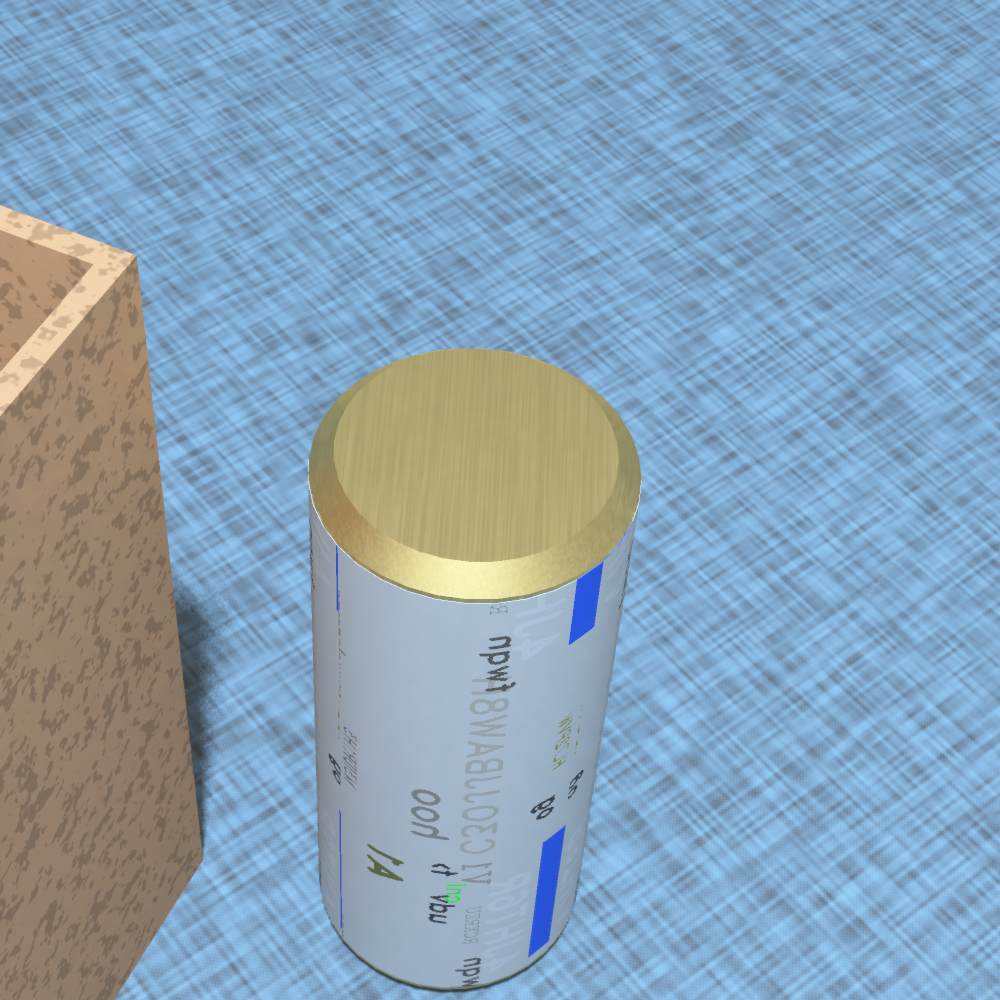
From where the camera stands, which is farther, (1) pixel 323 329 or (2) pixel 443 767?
(1) pixel 323 329

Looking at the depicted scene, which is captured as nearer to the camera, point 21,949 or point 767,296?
point 21,949

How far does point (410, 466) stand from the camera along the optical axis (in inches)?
12.84

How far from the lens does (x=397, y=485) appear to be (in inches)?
12.73

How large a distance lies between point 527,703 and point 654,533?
16.0cm

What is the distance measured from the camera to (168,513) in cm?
49.1

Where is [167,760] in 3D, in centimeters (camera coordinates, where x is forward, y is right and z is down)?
(39.0, -6.2, 4.9)

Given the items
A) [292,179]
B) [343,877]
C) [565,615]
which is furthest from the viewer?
[292,179]

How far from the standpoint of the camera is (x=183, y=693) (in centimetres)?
38.5

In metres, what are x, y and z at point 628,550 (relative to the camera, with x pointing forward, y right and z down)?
(0.334, 0.021, 0.008)

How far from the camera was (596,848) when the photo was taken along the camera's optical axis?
0.438m

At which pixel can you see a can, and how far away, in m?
(463, 654), 0.325 m

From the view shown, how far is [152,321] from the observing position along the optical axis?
0.531 meters

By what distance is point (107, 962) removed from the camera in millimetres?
399

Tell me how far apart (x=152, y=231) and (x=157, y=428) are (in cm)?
7.1

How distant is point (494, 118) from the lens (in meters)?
0.590

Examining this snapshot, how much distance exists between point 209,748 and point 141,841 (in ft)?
0.190

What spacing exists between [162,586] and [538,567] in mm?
75
